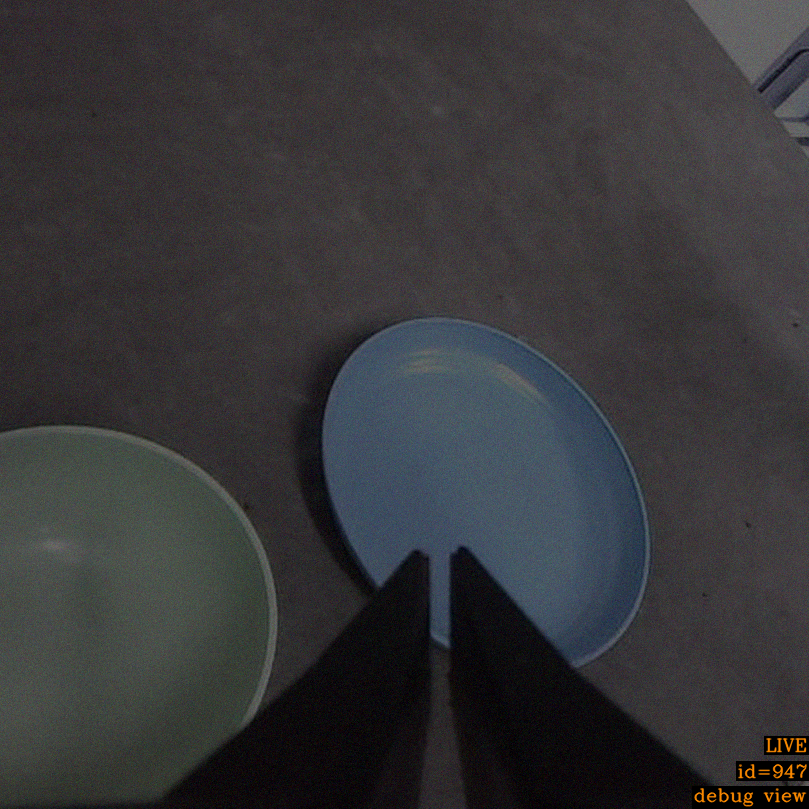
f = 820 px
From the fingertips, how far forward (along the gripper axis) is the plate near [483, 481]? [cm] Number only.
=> 29.6
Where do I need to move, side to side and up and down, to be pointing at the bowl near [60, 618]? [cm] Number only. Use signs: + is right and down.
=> [-14.7, 12.5]
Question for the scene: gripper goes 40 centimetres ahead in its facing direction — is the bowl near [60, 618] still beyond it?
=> No
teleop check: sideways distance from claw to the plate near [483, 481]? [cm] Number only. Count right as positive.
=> 2.2
